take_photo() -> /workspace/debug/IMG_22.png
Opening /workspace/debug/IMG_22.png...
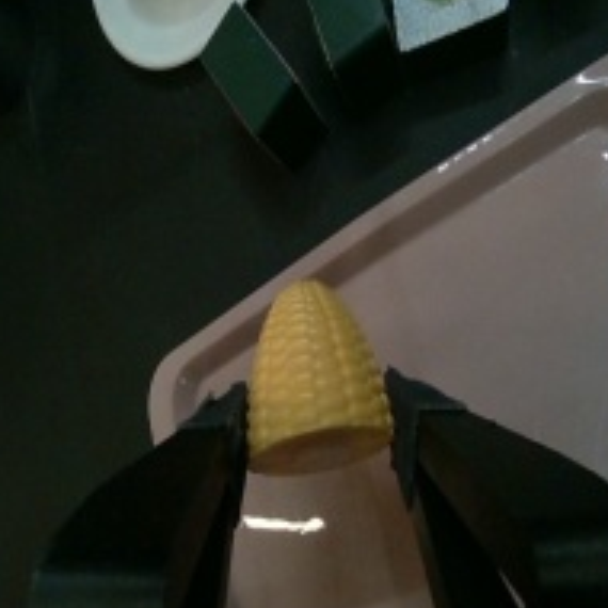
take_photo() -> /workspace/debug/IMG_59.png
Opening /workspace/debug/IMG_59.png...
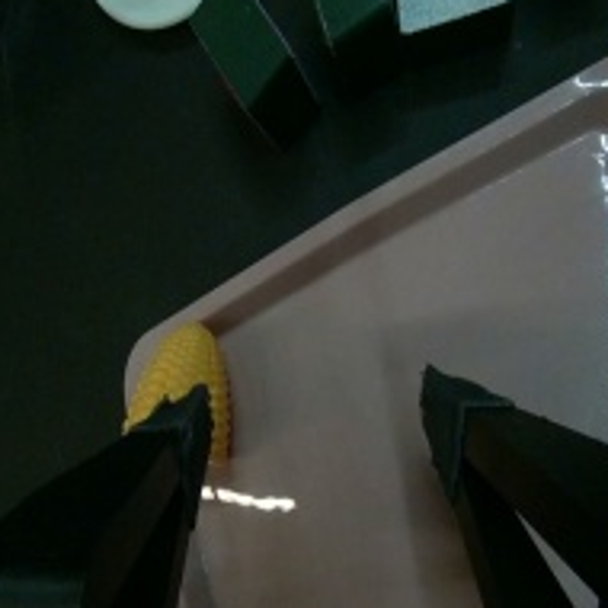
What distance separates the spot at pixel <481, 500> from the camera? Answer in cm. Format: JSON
{"answer_cm": 12}
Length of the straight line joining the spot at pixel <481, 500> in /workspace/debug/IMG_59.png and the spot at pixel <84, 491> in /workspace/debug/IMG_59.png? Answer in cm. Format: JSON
{"answer_cm": 9}
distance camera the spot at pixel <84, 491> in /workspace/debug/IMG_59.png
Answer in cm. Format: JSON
{"answer_cm": 9}
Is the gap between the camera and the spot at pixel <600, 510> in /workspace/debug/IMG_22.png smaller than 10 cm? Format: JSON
{"answer": true}
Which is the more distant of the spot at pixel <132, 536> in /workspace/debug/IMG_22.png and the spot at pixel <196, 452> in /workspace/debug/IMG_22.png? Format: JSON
{"answer": "spot at pixel <196, 452> in /workspace/debug/IMG_22.png"}
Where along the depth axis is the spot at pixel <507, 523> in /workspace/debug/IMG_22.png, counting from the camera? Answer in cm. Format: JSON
{"answer_cm": 8}
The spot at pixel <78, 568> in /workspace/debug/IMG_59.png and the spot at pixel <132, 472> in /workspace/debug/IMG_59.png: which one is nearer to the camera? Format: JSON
{"answer": "spot at pixel <78, 568> in /workspace/debug/IMG_59.png"}
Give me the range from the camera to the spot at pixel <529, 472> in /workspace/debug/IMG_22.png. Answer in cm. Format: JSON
{"answer_cm": 9}
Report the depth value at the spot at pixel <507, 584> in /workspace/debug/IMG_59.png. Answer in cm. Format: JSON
{"answer_cm": 11}
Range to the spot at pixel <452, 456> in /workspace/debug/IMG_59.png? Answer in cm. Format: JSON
{"answer_cm": 13}
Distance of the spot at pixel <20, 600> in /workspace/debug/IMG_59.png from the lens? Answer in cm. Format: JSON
{"answer_cm": 7}
